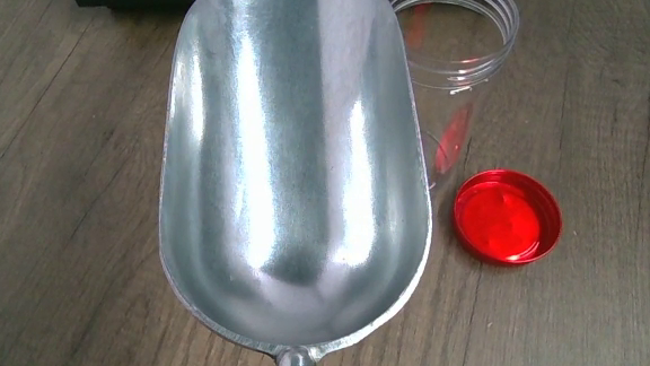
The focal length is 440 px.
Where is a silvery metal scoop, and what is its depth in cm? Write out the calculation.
Position in the image: (295, 217)
Endpoints: (160, 239), (429, 239)
Span in the image = 429 - 160 = 269 px
Actual span: about 5.5 cm
Depth = focal length * actual span / span in the image = 440 * 5.5 / 269 = 9.0 cm
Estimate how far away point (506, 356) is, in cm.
25.2
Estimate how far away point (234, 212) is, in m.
0.099
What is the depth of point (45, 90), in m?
0.359
